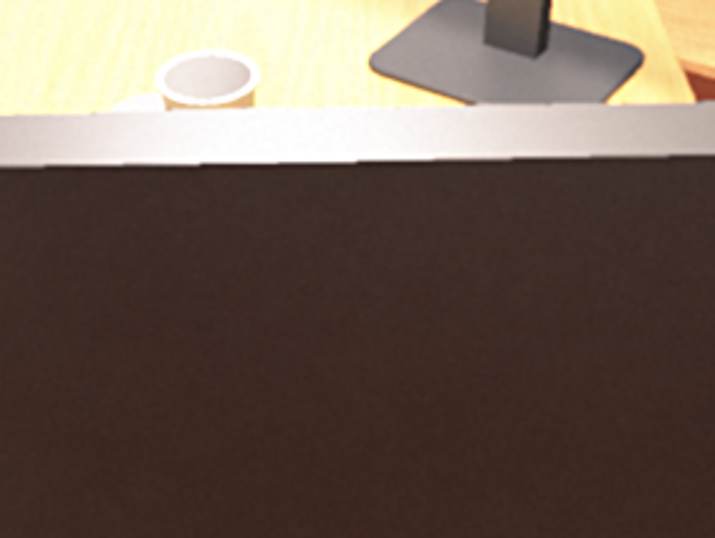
The spot at pixel (713, 56) is how far from the camera?
=> 198.4 cm
Measure how much further back the spot at pixel (415, 51) is relative to the spot at pixel (236, 59).
=> 20.5 cm
The spot at pixel (481, 79) or the spot at pixel (29, 415), which one's closer?
=> the spot at pixel (29, 415)
i need the depth for the spot at pixel (405, 26)
=> 121.7 cm
Need depth of the spot at pixel (577, 6) from the camera.
=> 126.9 cm
